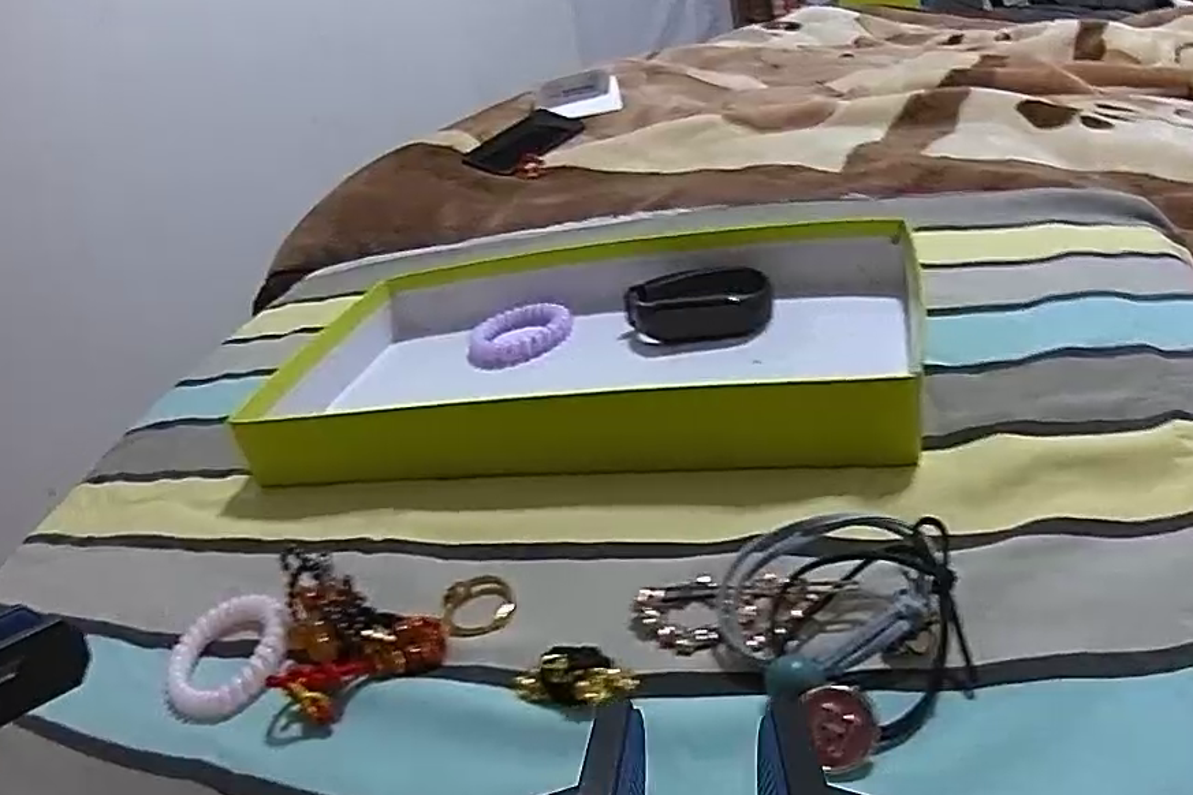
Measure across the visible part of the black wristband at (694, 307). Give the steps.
Real size ≈ 6.3 cm
Opposite edges: (626, 315), (773, 299)
Apparent size = √((773 - 626)² + (315 - 299)²) = 148 px
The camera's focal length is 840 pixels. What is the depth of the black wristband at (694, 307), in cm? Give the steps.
Depth = focal length · real size / apparent size = 840 · 6.3 / 148 = 35.8 cm
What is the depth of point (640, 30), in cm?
212.4
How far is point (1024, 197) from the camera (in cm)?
43.5
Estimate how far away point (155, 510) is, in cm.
33.9
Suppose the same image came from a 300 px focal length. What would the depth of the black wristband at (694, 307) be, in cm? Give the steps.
Depth = focal length · real size / apparent size = 300 · 6.3 / 148 = 12.8 cm
